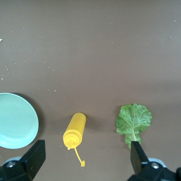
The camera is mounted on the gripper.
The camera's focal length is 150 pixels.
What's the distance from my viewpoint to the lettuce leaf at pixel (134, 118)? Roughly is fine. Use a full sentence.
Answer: The distance from the camera to the lettuce leaf at pixel (134, 118) is 466 mm.
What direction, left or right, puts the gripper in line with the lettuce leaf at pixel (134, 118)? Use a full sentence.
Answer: With respect to the fingers, the lettuce leaf at pixel (134, 118) is located on the right.
